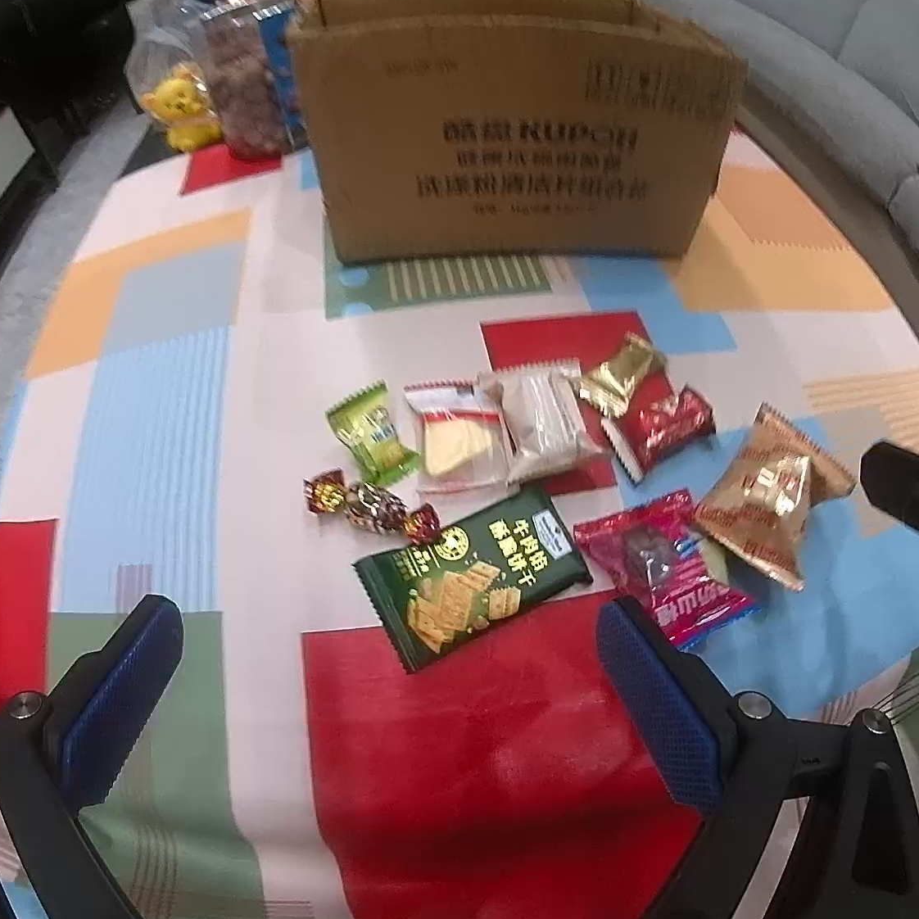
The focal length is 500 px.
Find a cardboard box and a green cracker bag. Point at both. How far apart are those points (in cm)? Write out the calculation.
Cardboard box: at (469, 115), depth ≈ 19.8 cm
Green cracker bag: at (510, 555), depth ≈ 19.8 cm
Gap in the image plane ≈ 20.2 cm
Depth gap = 19.8 - 19.8 = 0.0 cm
Straight-line distance = sqrt(gap in the image plane^2 + depth gap^2) = sqrt(20.2^2 + 0.0^2) = 20.2 cm
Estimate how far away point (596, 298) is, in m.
0.27
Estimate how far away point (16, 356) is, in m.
0.91
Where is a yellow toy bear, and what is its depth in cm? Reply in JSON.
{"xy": [178, 104], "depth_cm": 36.6}
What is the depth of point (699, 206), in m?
0.23
